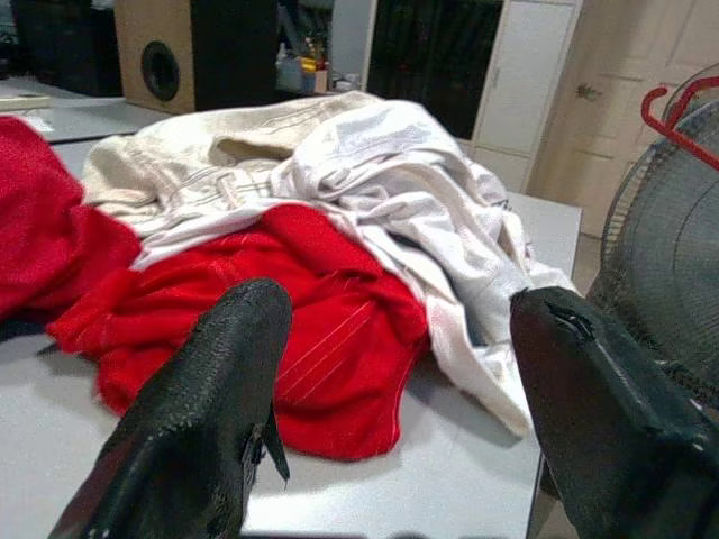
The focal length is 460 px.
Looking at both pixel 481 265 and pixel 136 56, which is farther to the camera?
pixel 136 56

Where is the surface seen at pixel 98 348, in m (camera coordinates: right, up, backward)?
(-0.140, -0.042, -0.242)

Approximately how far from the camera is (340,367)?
23.1 centimetres

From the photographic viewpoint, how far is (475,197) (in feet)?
1.327

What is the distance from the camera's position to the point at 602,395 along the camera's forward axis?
0.219ft

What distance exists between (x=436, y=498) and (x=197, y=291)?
0.163 m

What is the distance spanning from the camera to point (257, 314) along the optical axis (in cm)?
8.2

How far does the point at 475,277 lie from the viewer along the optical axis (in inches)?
11.63

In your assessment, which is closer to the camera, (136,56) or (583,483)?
(583,483)

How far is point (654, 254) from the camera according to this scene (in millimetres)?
690

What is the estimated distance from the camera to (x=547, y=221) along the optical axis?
0.631m

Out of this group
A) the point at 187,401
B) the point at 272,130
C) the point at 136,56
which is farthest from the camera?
the point at 136,56

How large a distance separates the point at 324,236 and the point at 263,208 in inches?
2.20

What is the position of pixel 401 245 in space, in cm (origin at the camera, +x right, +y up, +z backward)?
(2.7, 1.7, -31.6)

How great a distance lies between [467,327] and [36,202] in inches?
11.53

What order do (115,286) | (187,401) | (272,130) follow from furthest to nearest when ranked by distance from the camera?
(272,130)
(115,286)
(187,401)

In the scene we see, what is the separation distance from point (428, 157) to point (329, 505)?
0.277 meters

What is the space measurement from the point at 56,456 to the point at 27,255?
131 mm

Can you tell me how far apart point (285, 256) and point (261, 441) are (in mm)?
206

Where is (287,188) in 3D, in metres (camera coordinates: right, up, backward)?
(-0.057, 0.062, -0.346)

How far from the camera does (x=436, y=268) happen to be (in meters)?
0.299

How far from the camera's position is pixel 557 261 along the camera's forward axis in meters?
0.502
